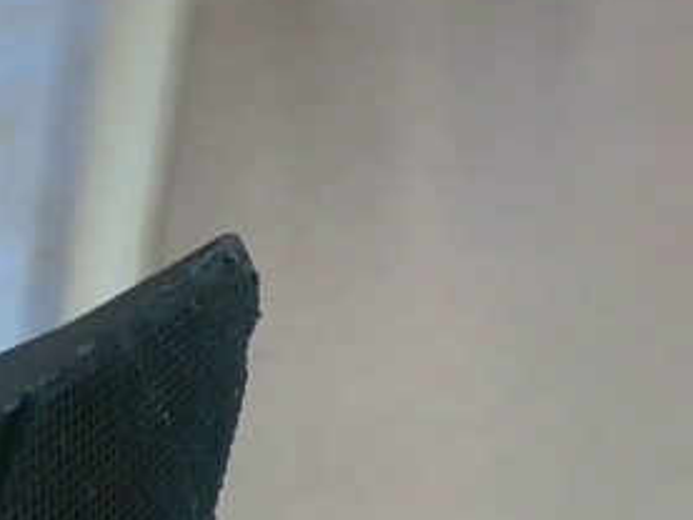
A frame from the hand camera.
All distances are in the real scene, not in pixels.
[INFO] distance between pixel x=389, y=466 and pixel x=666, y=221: 3.9 inches.
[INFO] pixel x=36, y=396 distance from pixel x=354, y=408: 7.6 inches.
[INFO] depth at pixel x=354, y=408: 11.3 inches.
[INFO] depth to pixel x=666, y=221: 11.3 inches.
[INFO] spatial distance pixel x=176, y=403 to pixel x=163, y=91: 5.3 inches.
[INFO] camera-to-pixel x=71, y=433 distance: 4.1 inches.
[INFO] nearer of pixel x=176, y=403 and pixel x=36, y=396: Pixel x=36, y=396.
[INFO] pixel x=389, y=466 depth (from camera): 11.6 inches.
